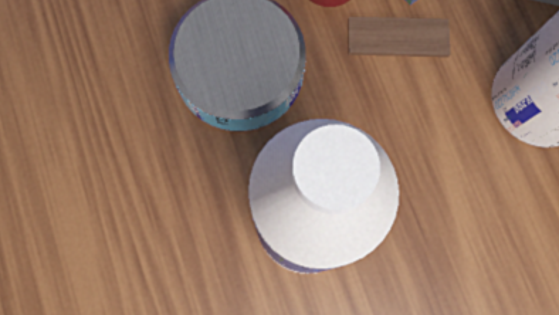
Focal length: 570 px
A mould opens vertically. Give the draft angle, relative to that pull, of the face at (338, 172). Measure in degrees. 90 deg
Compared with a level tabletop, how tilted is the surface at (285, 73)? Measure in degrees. 2 deg
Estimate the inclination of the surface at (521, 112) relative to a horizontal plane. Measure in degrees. 90 deg
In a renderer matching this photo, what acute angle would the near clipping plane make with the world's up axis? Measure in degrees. 77 deg
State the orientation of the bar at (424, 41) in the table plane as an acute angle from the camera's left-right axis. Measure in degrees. 1 deg
